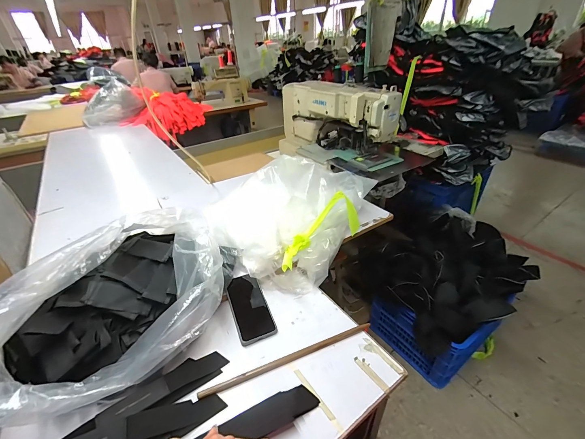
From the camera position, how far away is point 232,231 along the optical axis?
2.313 ft

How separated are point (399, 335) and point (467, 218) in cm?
73.5

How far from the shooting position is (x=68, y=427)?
0.450 metres

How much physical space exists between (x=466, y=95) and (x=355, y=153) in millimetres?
753

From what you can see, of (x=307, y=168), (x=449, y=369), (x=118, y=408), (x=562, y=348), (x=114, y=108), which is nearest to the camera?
(x=118, y=408)

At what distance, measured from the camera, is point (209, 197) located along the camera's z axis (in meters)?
1.047

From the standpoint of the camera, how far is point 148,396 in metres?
0.460

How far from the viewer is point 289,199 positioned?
632mm

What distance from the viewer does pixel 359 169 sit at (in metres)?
1.027

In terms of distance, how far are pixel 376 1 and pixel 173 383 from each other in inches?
68.22

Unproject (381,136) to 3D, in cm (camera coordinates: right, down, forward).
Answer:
(33.0, -30.7, 101.7)

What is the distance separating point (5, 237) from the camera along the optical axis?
0.749 metres

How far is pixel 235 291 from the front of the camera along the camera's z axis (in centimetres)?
76.1

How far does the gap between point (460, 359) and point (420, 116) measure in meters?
1.317

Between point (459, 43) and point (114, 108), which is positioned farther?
point (114, 108)

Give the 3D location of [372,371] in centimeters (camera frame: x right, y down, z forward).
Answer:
(14.7, 27.8, 50.1)

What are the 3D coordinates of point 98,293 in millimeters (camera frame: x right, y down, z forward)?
(-357, 137, 505)

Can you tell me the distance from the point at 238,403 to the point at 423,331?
33.84 inches

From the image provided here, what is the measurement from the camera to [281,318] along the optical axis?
1.983 feet

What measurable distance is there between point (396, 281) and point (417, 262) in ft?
0.442

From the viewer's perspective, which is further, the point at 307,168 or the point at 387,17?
the point at 387,17

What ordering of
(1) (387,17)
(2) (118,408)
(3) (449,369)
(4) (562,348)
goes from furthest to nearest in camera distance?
(1) (387,17) > (4) (562,348) > (3) (449,369) > (2) (118,408)

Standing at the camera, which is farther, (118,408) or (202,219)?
(202,219)
